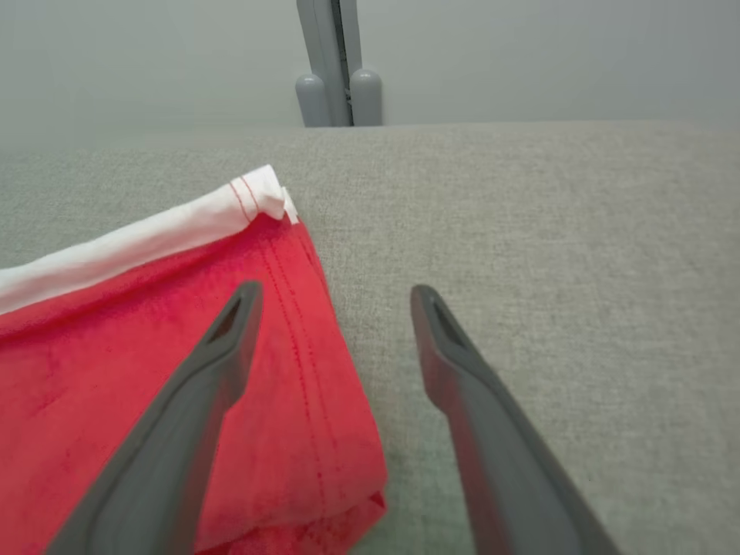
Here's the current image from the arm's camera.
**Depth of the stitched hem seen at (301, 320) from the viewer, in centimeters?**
It's 13.9 centimeters away.

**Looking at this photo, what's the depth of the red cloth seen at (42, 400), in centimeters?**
About 13.0 centimeters.

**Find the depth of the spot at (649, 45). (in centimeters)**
About 40.3 centimeters.

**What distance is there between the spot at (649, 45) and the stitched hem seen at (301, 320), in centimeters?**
Around 48.6 centimeters.

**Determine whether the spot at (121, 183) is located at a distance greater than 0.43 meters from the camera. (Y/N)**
N

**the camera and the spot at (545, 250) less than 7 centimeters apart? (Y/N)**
N

